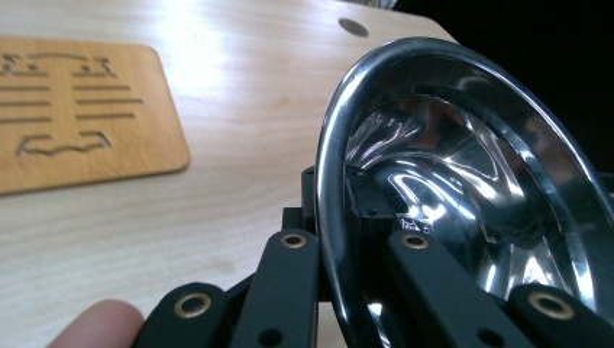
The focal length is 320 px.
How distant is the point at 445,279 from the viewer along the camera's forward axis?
6.0cm

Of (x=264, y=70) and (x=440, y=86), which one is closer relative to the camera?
(x=440, y=86)

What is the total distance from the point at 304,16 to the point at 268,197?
0.310 meters

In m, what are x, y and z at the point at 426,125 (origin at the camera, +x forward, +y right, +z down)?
(0.176, 0.067, -0.027)

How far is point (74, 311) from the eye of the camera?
5.79 inches

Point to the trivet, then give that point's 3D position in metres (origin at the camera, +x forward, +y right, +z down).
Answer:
(71, 109), at (0.210, -0.159, -0.044)

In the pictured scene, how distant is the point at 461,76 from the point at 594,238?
0.099 m

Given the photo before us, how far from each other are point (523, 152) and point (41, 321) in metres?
0.255

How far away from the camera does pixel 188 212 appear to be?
0.647 ft

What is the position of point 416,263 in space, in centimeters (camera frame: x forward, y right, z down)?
(6.5, 2.3, 1.8)

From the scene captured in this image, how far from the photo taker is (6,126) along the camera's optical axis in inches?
7.38

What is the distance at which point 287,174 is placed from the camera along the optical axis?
244 mm

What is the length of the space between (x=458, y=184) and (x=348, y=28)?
0.348 meters

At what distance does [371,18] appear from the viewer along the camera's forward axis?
1.668 ft

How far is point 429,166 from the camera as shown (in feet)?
0.601

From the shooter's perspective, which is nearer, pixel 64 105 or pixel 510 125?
pixel 510 125

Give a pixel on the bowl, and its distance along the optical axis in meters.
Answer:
(464, 180), 0.182 meters

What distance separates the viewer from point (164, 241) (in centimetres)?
18.1

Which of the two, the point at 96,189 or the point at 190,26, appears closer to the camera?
the point at 96,189
